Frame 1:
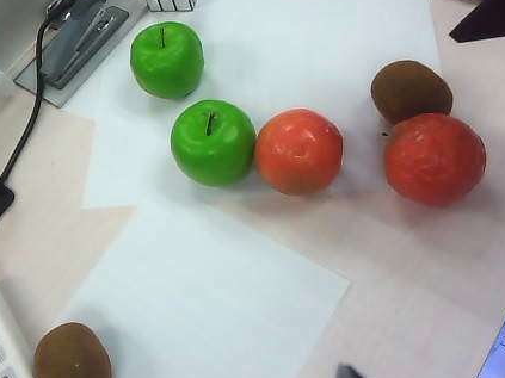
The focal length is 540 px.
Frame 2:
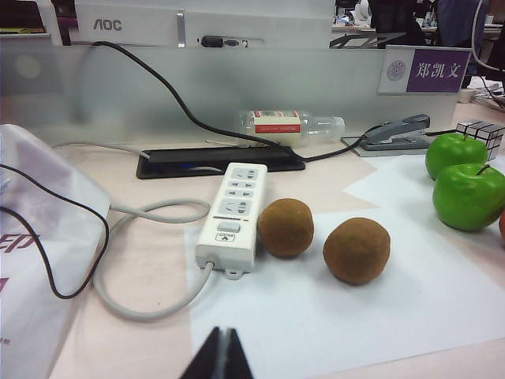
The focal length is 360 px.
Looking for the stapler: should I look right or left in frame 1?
Left.
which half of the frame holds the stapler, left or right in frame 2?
Right.
